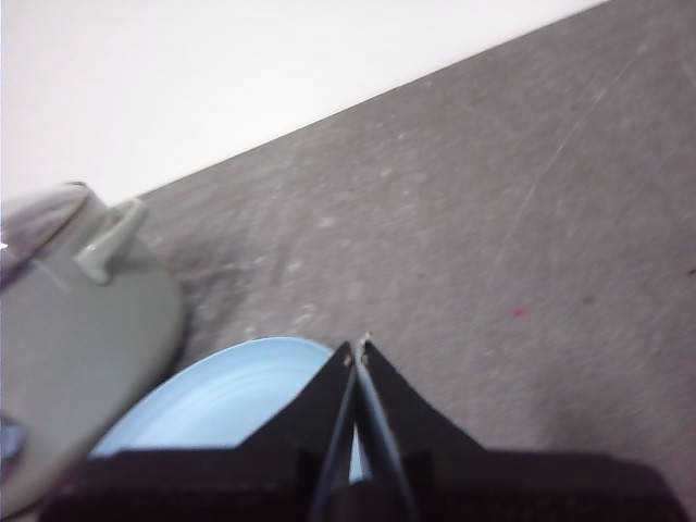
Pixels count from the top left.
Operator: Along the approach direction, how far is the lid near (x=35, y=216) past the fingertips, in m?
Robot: 0.290 m
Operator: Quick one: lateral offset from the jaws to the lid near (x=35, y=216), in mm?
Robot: left by 273 mm
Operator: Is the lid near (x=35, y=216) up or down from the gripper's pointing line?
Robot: down
